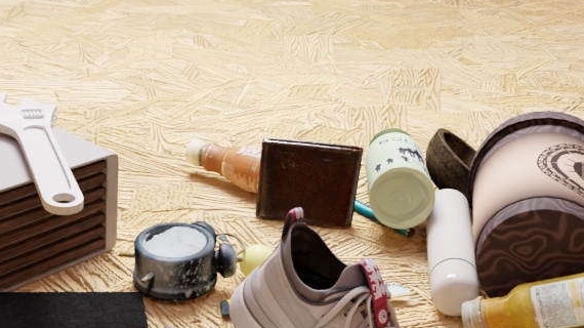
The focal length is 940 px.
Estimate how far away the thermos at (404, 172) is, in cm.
117.9
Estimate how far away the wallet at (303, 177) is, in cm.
112.0
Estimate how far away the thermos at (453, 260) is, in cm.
105.2
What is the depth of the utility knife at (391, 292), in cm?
96.5
